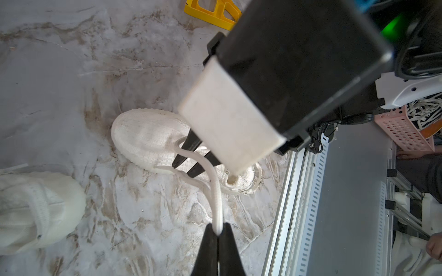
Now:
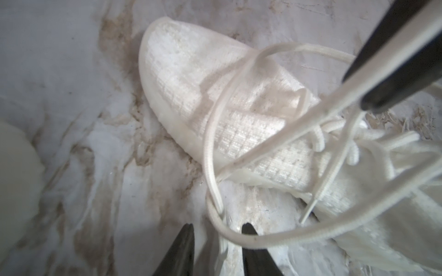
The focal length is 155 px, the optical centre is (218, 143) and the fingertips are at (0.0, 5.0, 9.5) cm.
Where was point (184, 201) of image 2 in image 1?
[144, 187]
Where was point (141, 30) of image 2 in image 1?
[105, 111]
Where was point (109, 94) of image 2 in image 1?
[98, 149]
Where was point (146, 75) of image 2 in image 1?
[116, 143]
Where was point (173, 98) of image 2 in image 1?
[130, 151]
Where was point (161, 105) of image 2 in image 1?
[125, 153]
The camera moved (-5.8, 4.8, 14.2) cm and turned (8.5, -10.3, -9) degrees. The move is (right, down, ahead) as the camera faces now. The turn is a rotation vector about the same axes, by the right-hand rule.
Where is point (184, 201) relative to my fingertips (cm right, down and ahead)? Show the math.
Same point in image 1: (144, 187)
Lens distortion: small, but non-square pixels can throw off triangulation
Depth by eye ≈ 10.1 cm
Right of the camera ≈ -2.2 cm
Down from the camera ≈ 3.5 cm
Offset = (right, down, depth) − fingertips = (-2.2, 3.5, 10.1) − (0.0, 5.0, 9.5) = (-2.2, -1.5, 0.6) cm
If I closed now, would that point be between the fingertips? maybe
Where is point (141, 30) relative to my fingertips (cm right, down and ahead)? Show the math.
Same point in image 1: (105, 111)
Lens distortion: small
With the camera's turn undone = (105, 111) rotated by (-8.5, 10.3, 9) degrees = (149, 123)
Shift in y = 123 − 30 = 93 px
Pixels from centre = 123 − 143 = -20 px
Depth = (focal length × move down − pixels from centre × move ahead) ÷ shift = (155 × 4.8 − (-20) × 14.2) ÷ 93 = (744 − (-284)) ÷ 93 = 1028 ÷ 93 = 11.1 cm
Right of the camera ≈ -5.5 cm
Down from the camera ≈ -7.6 cm
Offset = (right, down, depth) − fingertips = (-5.5, -7.6, 11.1) − (0.0, 5.0, 9.5) = (-5.5, -12.6, 1.6) cm
If I closed now, would that point be between the fingertips? no
